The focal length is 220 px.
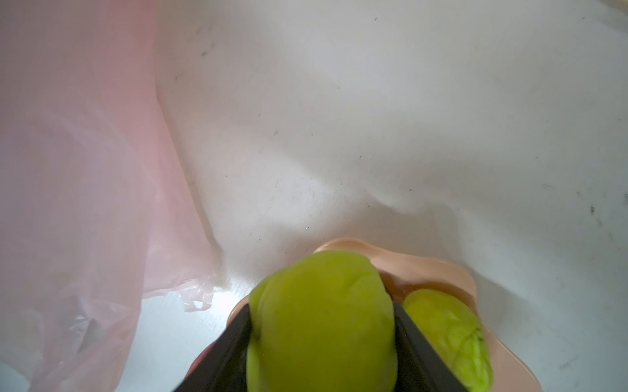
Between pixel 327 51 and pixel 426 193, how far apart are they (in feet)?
0.624

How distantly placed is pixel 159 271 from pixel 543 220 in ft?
1.369

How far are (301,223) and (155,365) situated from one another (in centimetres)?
20.5

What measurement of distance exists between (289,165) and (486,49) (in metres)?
0.262

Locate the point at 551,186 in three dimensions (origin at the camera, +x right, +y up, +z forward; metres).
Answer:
(0.254, 0.005, 0.240)

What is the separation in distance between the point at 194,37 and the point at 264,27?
0.278 feet

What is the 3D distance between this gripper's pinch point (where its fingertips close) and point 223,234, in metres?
0.178

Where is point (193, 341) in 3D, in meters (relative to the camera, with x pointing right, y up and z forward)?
(-0.133, -0.148, 0.231)

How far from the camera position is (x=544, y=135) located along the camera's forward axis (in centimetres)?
24.6

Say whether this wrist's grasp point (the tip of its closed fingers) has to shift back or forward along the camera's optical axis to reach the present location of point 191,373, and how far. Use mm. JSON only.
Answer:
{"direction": "back", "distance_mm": 33}

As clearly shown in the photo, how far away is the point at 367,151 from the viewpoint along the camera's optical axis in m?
0.246

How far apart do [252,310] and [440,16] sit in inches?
13.39

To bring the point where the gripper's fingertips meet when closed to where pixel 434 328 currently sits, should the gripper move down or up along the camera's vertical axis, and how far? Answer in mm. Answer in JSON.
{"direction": "down", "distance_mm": 39}

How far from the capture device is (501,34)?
0.258 m

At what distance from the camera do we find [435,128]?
24.8 cm

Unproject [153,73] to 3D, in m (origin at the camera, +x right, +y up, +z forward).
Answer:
(-0.196, 0.129, 0.258)

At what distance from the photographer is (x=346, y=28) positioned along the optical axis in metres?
0.260

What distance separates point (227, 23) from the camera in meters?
0.263

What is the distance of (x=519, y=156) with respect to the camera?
244 mm

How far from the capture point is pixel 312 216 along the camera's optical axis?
0.784 ft

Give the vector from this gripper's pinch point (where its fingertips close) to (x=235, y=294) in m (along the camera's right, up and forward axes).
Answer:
(-0.089, -0.053, 0.140)

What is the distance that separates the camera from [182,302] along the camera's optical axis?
234mm
